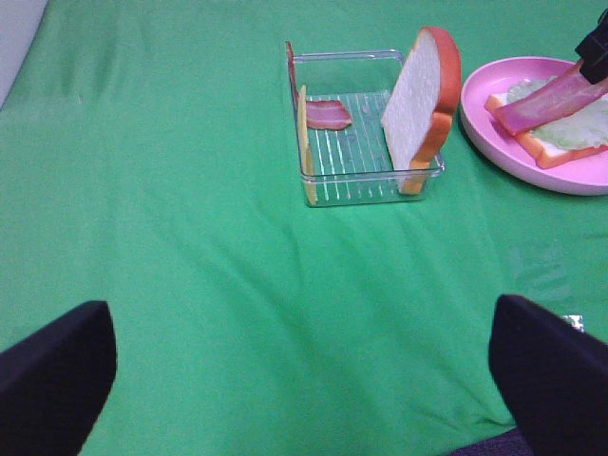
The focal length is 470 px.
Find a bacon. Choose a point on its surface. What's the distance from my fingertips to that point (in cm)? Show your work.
Where the fingertips would meet: at (301, 330), depth ≈ 12.1 cm
Bacon: at (566, 94), depth ≈ 47.7 cm
Ahead = object depth − fingertip depth = 47.7 − 12.1 = 35.6 cm
Right of the fingertips ≈ 26.7 cm
Down from the fingertips ≈ -14.5 cm
Distance = √(ahead² + right² + down²) = √(35.6² + 26.7² + (-14.5)²) = 46.8 cm
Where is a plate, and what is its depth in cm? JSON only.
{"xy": [583, 176], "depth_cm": 48.1}
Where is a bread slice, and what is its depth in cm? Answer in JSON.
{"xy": [425, 97], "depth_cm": 41.3}
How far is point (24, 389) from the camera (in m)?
0.083
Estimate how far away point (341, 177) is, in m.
0.432
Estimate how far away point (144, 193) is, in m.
0.467
